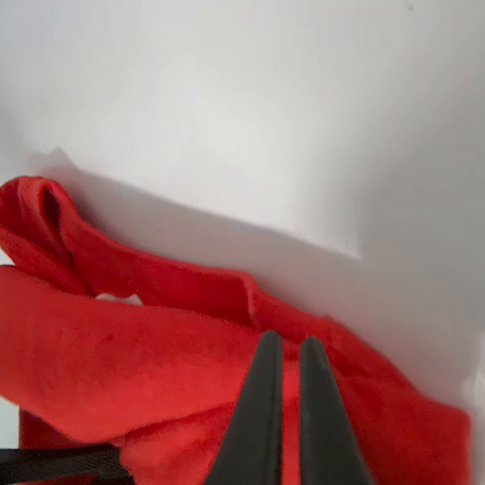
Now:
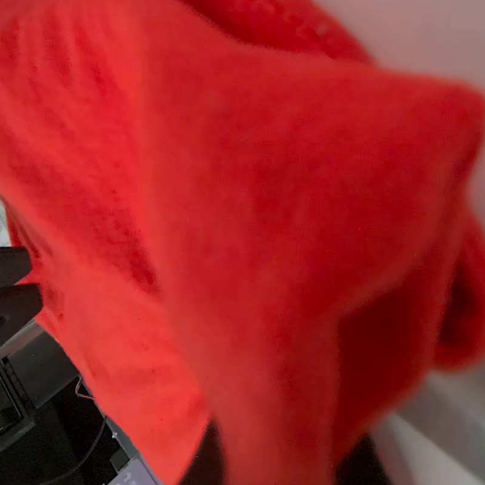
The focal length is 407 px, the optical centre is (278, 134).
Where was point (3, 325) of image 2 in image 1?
out of view
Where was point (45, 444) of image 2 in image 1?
out of view
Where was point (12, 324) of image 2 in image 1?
out of view
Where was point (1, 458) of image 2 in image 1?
out of view
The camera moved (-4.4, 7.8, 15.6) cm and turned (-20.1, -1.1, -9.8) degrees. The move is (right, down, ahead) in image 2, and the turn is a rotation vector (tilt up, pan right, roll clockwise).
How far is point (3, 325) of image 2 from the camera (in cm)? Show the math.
Match in image 1: out of view, so can't triangulate
Estimated depth: about 19.5 cm
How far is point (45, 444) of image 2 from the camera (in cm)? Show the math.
Match in image 1: out of view, so can't triangulate
Estimated depth: about 43.9 cm
